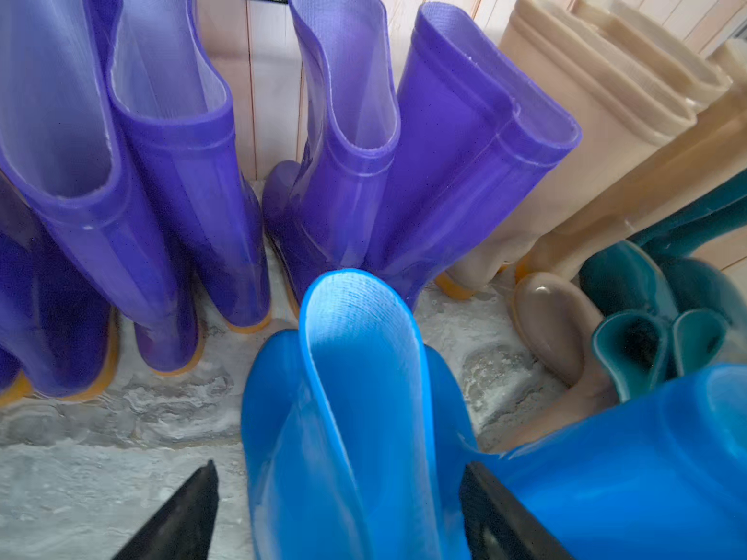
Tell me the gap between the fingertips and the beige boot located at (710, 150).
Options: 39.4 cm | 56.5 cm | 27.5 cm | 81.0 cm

39.4 cm

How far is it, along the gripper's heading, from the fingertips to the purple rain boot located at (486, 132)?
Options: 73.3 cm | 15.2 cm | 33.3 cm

15.2 cm

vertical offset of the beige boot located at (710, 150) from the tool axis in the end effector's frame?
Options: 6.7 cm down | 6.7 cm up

6.7 cm up

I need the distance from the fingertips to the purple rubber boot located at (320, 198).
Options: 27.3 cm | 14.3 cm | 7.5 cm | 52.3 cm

14.3 cm

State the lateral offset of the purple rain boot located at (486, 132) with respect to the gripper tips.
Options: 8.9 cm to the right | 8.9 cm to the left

8.9 cm to the right

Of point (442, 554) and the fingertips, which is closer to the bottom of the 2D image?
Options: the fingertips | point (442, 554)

point (442, 554)

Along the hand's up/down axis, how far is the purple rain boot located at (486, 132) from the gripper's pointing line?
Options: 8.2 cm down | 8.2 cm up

8.2 cm up

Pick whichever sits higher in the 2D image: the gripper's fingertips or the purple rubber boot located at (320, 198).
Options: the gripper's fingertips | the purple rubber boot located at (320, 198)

the purple rubber boot located at (320, 198)

